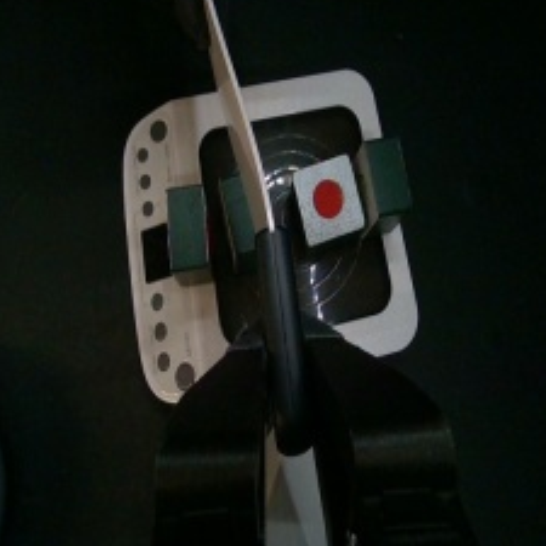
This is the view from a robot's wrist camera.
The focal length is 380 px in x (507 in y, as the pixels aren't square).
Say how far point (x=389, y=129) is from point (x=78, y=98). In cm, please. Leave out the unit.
24.5
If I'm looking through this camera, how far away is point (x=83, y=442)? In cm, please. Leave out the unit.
25.3
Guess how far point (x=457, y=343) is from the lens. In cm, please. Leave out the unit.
26.3
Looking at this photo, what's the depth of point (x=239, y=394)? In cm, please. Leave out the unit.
8.6
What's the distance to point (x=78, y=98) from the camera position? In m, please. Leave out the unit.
0.300
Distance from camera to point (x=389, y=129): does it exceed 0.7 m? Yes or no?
No.
